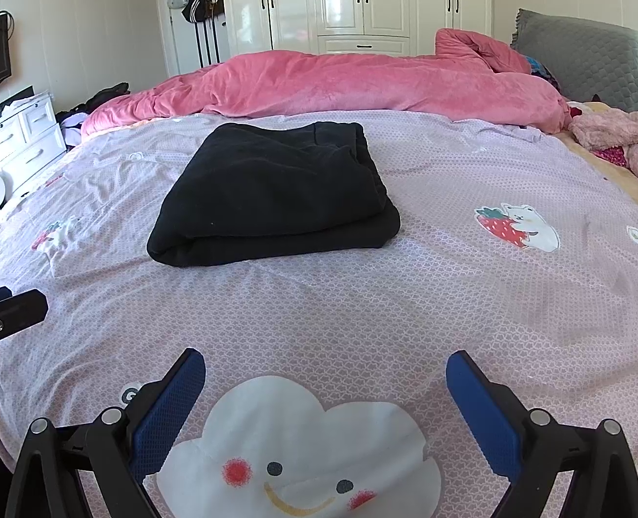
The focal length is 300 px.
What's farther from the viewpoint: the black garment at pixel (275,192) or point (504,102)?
point (504,102)
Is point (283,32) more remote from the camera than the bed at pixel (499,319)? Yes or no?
yes
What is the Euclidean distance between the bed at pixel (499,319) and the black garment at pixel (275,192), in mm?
about 173 mm
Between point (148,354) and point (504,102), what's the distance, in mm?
about 707 mm
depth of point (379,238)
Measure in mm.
about 223 mm
